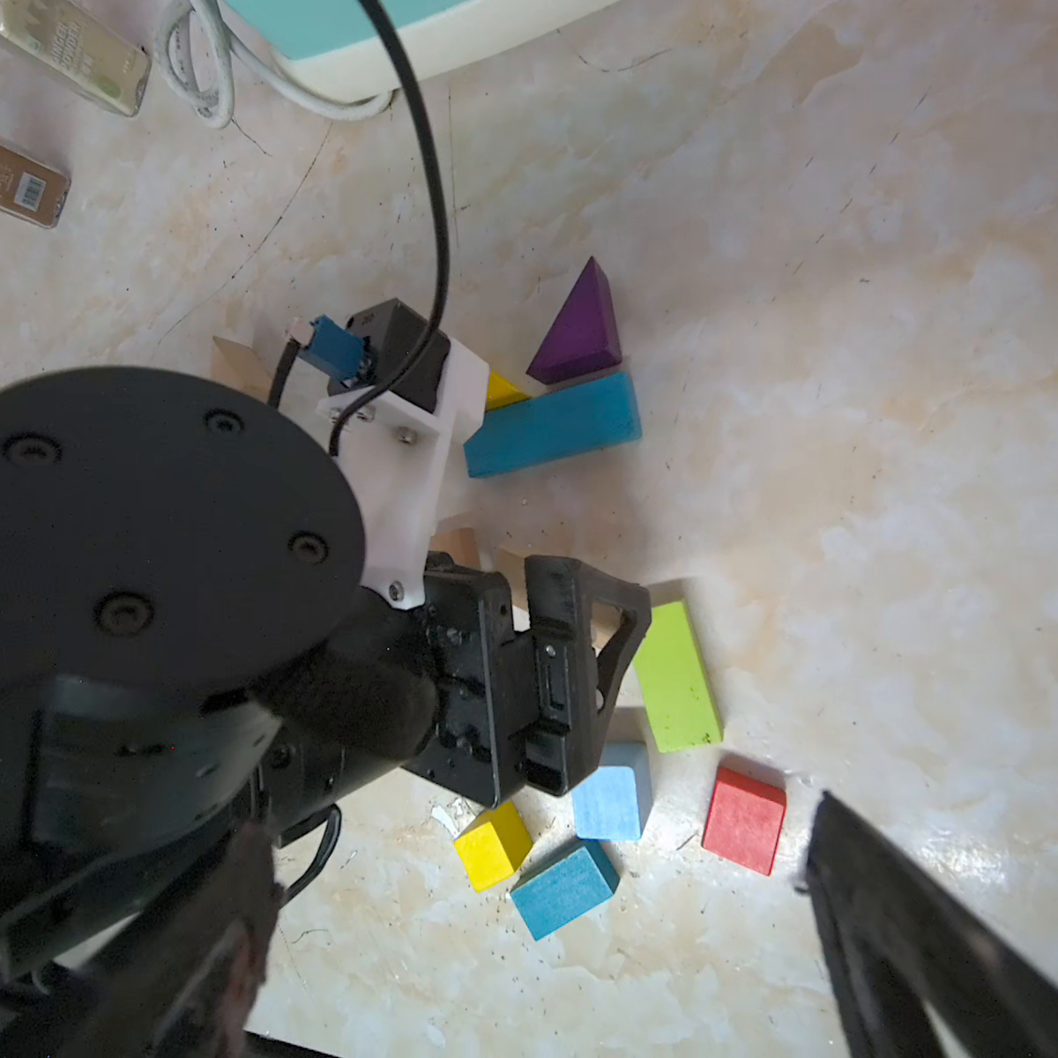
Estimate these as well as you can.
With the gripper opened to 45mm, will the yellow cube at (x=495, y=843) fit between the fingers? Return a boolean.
True

